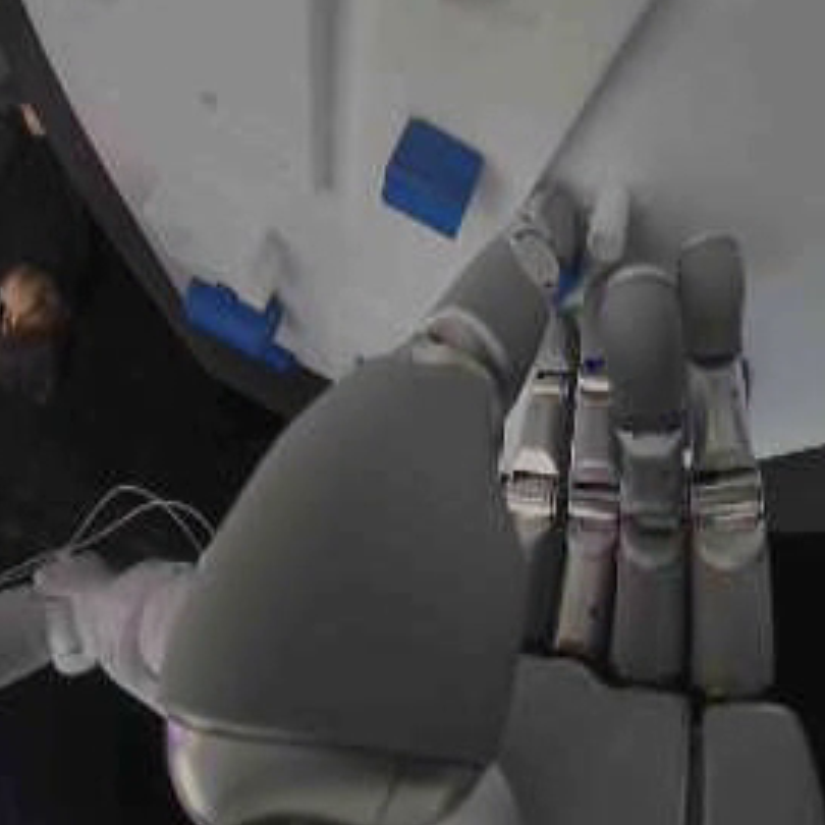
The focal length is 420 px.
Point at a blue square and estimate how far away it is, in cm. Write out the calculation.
Position in the image: (429, 175)
Endpoints: (389, 157), (472, 195)
Span in pixels = √((472 - 389)² + (195 - 157)²) = 91 px
Physical span ≈ 2.1 cm
Distance = focal length × physical span / span in pixels = 420 × 2.1 / 91 = 9.7 cm
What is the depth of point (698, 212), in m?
0.095
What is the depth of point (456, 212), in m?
0.094
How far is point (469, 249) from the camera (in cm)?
13.5
